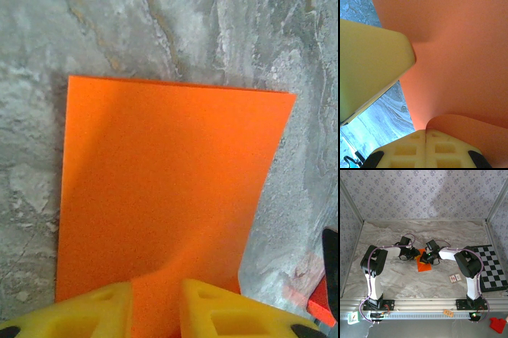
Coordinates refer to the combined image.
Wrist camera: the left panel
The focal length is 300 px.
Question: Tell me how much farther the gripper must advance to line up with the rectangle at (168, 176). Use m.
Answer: Looks like 0.007m.

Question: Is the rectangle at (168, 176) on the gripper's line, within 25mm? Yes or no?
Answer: no

